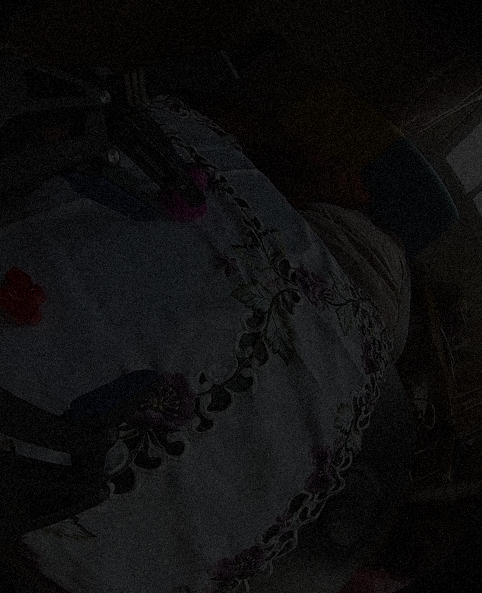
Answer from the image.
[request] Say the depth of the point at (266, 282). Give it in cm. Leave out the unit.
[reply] 25.0
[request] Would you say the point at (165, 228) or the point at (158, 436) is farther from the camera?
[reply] point at (165, 228)
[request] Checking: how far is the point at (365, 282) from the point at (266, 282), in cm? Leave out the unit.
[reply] 27.8
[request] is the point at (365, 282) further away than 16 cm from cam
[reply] Yep.
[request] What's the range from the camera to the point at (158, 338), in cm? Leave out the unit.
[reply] 17.0
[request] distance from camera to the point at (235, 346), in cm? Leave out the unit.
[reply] 19.9
